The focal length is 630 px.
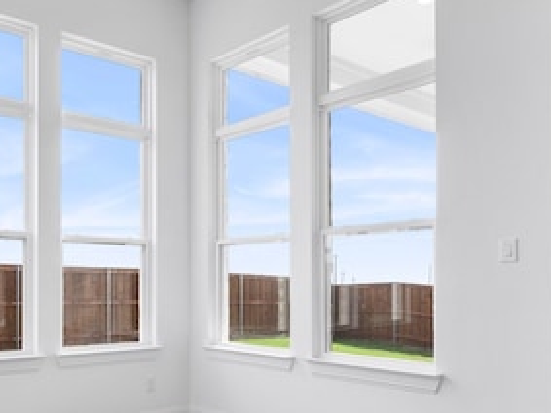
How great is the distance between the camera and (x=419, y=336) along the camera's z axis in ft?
12.0

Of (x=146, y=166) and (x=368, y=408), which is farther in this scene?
(x=146, y=166)

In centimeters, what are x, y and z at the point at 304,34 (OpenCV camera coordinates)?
(15, -108, 430)

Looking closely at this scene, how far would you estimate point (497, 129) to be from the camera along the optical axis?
3.40 metres

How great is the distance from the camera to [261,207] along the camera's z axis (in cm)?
457

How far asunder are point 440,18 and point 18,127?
8.43 ft

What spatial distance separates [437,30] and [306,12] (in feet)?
3.14

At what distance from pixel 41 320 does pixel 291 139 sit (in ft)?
6.70

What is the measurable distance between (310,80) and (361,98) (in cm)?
38

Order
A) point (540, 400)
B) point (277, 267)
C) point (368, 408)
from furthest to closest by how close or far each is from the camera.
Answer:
point (277, 267)
point (368, 408)
point (540, 400)

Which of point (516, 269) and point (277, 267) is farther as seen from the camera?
point (277, 267)

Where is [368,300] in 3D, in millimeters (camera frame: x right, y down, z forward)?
(539, 577, 3909)

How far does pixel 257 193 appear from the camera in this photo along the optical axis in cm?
462

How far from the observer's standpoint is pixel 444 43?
3629 mm

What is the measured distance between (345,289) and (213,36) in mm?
2196

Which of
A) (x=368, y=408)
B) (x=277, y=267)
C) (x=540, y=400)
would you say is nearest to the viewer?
(x=540, y=400)

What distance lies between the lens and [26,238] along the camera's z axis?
393 centimetres

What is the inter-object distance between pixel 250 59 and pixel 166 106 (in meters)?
0.71

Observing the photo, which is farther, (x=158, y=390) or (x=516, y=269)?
(x=158, y=390)

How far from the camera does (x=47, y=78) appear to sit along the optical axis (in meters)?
4.13

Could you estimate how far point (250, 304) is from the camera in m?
4.62

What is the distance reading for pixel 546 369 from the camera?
311cm

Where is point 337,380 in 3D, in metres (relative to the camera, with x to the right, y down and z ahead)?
(0.37, 1.07, 3.88)
